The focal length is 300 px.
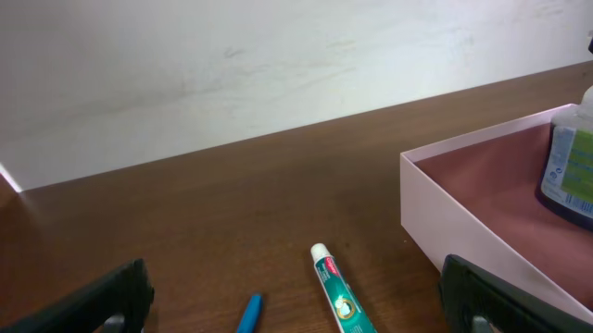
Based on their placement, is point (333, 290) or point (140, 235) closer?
point (333, 290)

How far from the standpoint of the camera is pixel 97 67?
511 millimetres

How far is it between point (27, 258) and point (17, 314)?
4.45 inches

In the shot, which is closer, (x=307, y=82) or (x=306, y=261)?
(x=306, y=261)

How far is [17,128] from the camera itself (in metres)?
0.542

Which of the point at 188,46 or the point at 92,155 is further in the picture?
the point at 92,155

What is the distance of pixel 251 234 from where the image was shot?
367 mm

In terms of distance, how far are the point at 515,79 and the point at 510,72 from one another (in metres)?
0.019

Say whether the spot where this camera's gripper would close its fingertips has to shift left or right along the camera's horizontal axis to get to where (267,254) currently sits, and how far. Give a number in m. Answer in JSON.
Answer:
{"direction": "left", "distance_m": 0.033}

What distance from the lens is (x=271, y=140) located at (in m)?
0.590

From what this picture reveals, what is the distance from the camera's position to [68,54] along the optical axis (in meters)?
0.494

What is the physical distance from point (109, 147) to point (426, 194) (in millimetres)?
581

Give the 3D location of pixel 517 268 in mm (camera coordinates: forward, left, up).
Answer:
(174, -128, -59)

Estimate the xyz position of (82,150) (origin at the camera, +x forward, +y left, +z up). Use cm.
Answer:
(57.8, 41.8, 3.3)

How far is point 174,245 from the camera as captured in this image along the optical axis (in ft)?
1.232

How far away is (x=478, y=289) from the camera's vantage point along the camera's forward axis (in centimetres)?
7.5

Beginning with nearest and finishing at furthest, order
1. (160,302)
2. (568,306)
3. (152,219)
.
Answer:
(568,306), (160,302), (152,219)

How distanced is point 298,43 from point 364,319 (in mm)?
457

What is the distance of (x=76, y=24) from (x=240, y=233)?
0.433 m

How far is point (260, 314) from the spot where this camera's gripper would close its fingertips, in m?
0.206

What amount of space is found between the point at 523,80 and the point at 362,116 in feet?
1.099

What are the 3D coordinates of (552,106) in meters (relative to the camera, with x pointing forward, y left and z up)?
(0.494, -0.424, 0.101)

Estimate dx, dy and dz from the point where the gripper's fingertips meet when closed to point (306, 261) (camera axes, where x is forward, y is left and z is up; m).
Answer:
(0.221, -0.010, -0.065)

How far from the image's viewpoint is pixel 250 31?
51.5 cm

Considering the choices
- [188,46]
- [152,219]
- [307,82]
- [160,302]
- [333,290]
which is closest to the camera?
[333,290]

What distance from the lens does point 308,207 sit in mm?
392

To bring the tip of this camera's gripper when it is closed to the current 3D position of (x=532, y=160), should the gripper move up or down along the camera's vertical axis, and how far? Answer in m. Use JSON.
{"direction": "up", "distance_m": 0.041}
